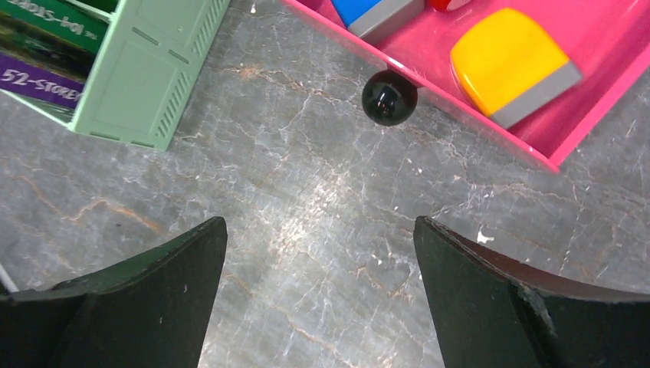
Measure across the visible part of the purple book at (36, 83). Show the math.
True size: about 1.9 cm
Opposite edges: (32, 97), (42, 69)
Size in pixels = sqrt((42 - 32)^2 + (97 - 69)^2) = 30 px
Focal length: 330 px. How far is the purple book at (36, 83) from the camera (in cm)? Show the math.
Distance from the camera = focal length * true size / size in pixels = 330 * 1.9 / 30 = 20.9 cm
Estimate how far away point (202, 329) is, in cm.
11.9
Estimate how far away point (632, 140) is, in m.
0.212
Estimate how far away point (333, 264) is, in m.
0.261
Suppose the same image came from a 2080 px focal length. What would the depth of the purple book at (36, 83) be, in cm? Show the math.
Distance from the camera = focal length * true size / size in pixels = 2080 * 1.9 / 30 = 131.7 cm
